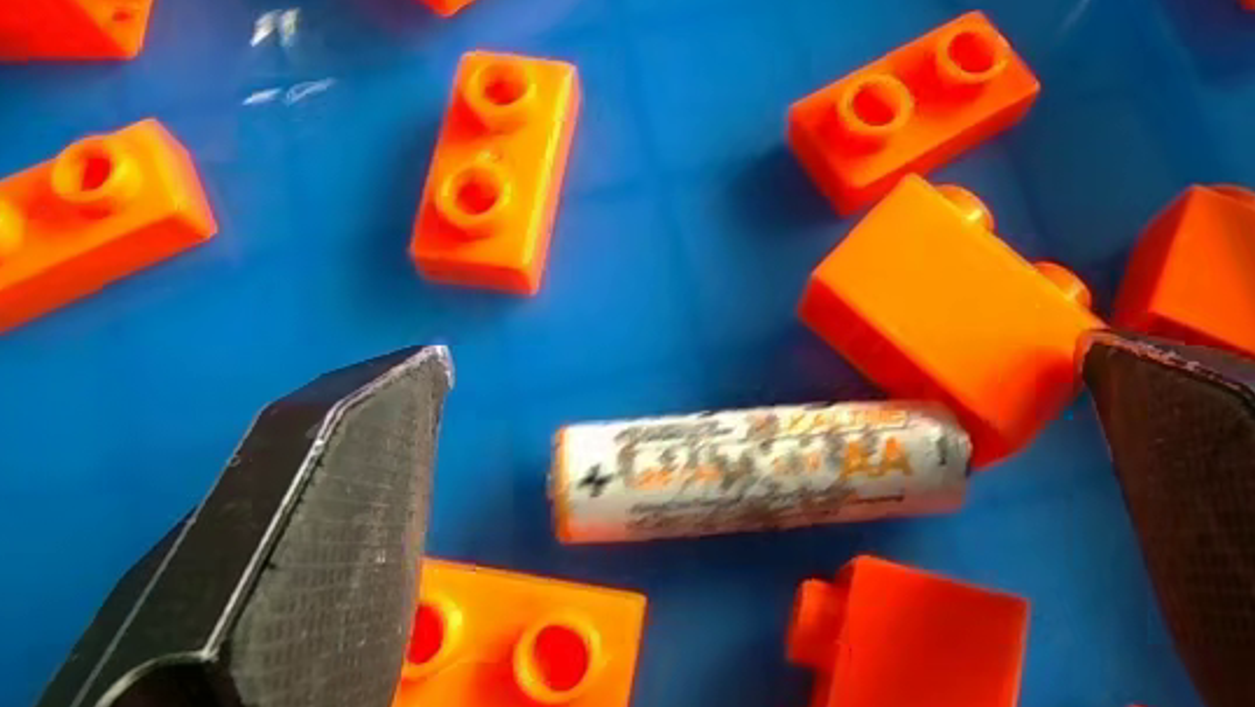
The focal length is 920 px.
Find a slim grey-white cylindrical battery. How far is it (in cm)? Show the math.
Pixel: (852, 460)
Opposite edges: (548, 487), (969, 451)
Apparent span = √((969 - 548)² + (487 - 451)²) = 423 px
True span ≈ 4.6 cm
Distance from the camera = focal length × true span / apparent span = 920 × 4.6 / 423 = 10.0 cm
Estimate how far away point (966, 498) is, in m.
0.111
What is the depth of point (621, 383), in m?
0.114
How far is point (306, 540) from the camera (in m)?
0.066
